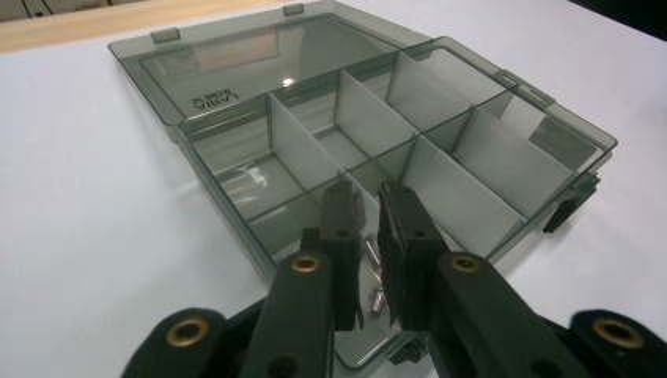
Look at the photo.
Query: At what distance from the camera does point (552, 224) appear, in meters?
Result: 0.183 meters or so.
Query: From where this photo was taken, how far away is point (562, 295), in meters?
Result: Estimated at 0.170 meters.
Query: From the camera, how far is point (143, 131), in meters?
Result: About 0.207 meters.
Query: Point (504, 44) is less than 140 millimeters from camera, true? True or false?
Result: False
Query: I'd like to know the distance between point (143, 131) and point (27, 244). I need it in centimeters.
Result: It's about 8.3 centimeters.
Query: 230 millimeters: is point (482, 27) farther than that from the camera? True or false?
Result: True
